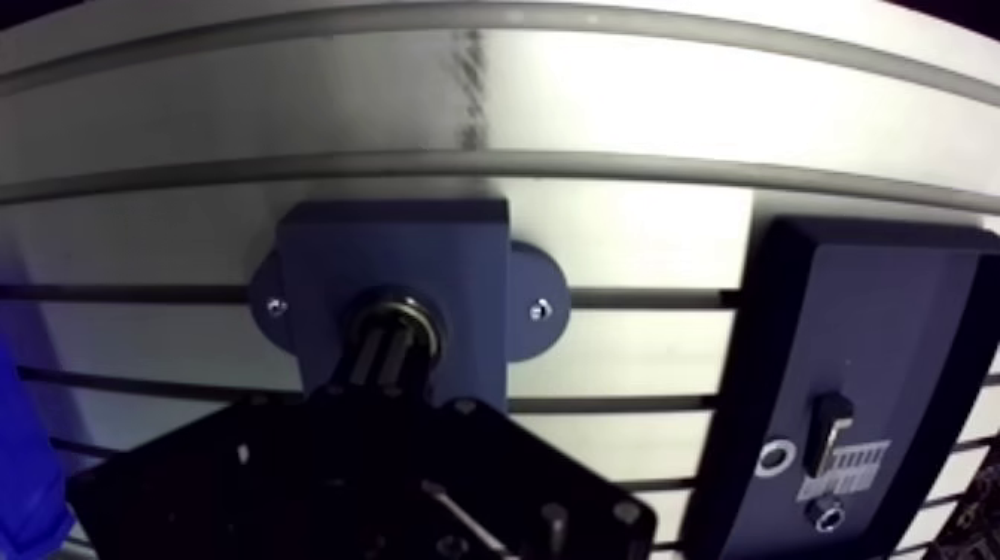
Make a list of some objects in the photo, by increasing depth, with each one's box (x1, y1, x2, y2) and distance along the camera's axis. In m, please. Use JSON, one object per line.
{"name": "blue plastic object", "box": [275, 200, 512, 410], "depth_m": 0.176}
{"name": "blue plastic object", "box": [0, 344, 74, 560], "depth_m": 0.229}
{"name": "metal washer", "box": [754, 439, 798, 478], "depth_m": 0.232}

